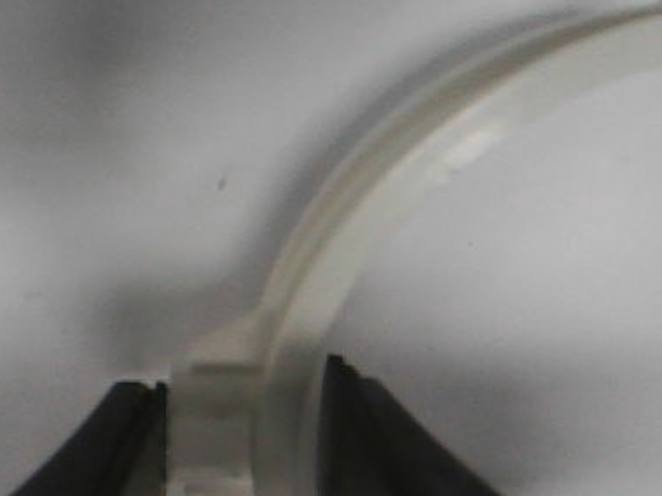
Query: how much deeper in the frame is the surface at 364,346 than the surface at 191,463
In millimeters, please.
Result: 21
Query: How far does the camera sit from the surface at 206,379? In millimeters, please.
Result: 130
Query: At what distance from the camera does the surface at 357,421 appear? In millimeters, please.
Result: 108
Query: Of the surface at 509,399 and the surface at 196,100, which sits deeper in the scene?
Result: surface at 509,399
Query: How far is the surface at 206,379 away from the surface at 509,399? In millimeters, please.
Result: 63
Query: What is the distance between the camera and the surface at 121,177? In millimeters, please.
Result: 131
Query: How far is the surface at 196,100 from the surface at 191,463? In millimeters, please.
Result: 56
